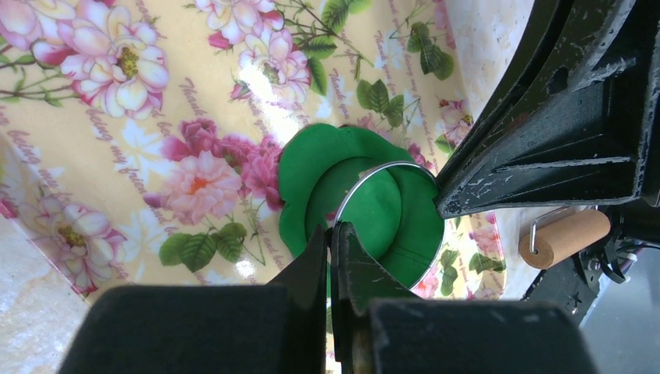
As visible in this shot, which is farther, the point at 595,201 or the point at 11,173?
the point at 595,201

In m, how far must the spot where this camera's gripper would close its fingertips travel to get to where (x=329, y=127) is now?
0.05

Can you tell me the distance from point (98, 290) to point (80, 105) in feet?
0.22

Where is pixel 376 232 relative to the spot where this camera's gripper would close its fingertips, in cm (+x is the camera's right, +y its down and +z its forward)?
(2.3, 0.6, 3.8)

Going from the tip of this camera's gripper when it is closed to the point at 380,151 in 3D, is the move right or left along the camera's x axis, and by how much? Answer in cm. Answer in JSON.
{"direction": "right", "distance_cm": 2.4}

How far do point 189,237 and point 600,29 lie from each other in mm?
165

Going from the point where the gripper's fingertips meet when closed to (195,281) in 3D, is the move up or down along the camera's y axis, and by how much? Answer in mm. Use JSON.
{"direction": "down", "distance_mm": 23}

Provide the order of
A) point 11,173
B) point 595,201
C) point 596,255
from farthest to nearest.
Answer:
1. point 596,255
2. point 595,201
3. point 11,173

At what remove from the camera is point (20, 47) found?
10.9cm

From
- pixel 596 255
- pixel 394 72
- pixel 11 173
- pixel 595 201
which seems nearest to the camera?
pixel 11 173

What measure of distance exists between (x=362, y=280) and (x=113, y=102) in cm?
11.2

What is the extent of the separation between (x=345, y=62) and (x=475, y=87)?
11.0 cm

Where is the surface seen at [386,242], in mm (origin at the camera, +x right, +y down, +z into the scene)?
(29, 32, 192)

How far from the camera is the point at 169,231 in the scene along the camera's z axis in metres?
0.14

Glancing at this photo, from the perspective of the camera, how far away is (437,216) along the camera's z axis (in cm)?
17.5

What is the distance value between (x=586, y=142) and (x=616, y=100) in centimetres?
1.9

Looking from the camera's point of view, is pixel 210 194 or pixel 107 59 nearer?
pixel 107 59

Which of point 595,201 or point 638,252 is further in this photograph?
point 638,252

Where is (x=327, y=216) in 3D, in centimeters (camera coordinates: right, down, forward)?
(-0.4, 1.4, 15.9)

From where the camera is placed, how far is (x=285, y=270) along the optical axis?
93 mm

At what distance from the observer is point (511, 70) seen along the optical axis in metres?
0.14

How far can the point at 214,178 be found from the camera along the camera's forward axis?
147mm

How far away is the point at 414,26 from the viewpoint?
19.3cm

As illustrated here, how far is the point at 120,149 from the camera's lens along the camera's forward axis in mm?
127

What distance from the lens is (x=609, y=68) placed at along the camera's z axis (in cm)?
10.8

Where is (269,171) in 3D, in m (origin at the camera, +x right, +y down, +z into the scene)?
(-0.031, -0.008, 0.159)

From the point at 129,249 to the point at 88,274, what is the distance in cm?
1.7
